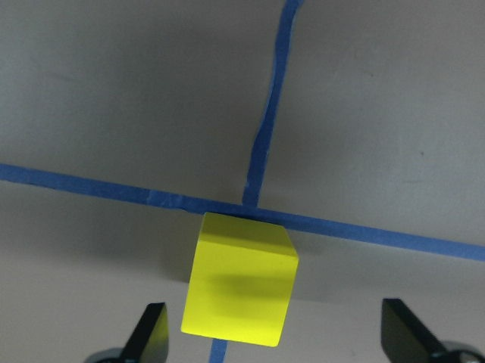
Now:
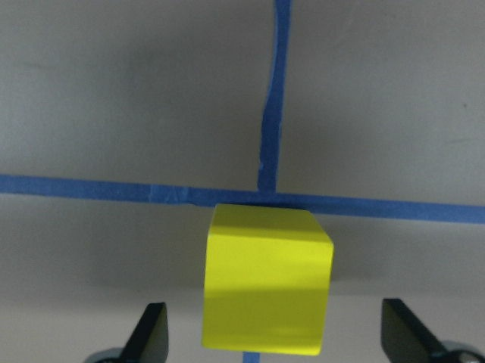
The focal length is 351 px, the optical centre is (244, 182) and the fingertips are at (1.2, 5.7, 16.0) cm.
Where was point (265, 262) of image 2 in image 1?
[242, 268]
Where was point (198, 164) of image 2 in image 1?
[194, 177]
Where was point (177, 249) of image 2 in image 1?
[167, 247]
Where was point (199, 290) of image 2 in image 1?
[184, 284]
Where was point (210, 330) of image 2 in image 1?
[189, 318]
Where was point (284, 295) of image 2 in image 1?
[254, 295]
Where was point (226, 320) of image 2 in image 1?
[205, 311]
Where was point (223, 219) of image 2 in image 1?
[210, 228]
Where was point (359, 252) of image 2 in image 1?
[320, 265]
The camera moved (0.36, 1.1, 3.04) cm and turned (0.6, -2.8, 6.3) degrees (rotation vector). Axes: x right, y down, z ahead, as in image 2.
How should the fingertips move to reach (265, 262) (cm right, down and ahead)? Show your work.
Match in image 1: (242, 268)
Lens distortion: small
Corrected for the turn = (242, 268) rotated by (-0.6, 2.8, -6.3) degrees = (269, 271)
Shift in y = 271 - 262 = 9 px, too small to triangulate
Estimated depth ≈ 13.8 cm
Right of the camera = (x - centre x) · depth / focal length = (265 - 244) · 13.8 / 351 = 0.8 cm
Down from the camera = (y - centre y) · depth / focal length = (262 - 182) · 13.8 / 351 = 3.1 cm
Offset = (right, down, depth) - fingertips = (0.8, 3.1, 13.8) - (1.2, 5.7, 16.0) = (-0.4, -2.6, -2.2) cm
Between the fingers? no
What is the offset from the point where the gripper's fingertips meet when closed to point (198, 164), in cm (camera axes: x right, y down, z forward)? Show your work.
Match in image 1: (194, 177)
Lens distortion: small
Corrected for the turn = (194, 177) rotated by (-0.6, 2.8, -6.3) degrees = (211, 185)
Shift in y = 185 - 164 = 21 px
Pixels from centre = 185 - 182 = 3 px
Depth = (focal length · move down - pixels from centre · move ahead) / shift = (351 · 1.1 - 3 · 3.04) / 21 = (386.1 - 9.12) / 21 = 376.98 / 21 = 18.0 cm
Right of the camera = (x - centre x) · depth / focal length = (198 - 244) · 18.0 / 351 = -2.4 cm
Down from the camera = (y - centre y) · depth / focal length = (164 - 182) · 18.0 / 351 = -0.9 cm
Offset = (right, down, depth) - fingertips = (-2.4, -0.9, 18.0) - (1.2, 5.7, 16.0) = (-3.6, -6.6, 2.0) cm
Between the fingers? no
